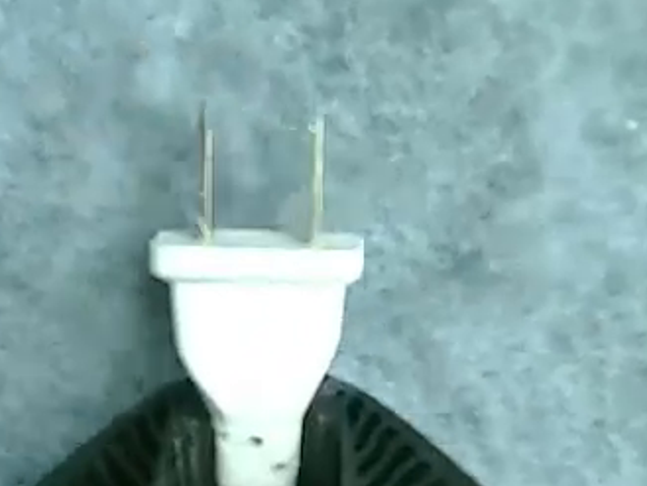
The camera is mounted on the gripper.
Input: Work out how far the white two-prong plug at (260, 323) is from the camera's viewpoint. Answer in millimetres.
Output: It's 104 mm away.
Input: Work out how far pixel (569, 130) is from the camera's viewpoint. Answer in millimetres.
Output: It's 107 mm away.
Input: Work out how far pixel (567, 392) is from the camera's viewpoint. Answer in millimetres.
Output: It's 124 mm away.
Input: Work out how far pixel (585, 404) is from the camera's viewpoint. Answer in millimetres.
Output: It's 125 mm away.
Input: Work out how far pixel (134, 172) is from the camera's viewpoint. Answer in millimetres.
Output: It's 112 mm away.
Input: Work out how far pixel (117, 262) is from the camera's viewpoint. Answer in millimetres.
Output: It's 118 mm away.
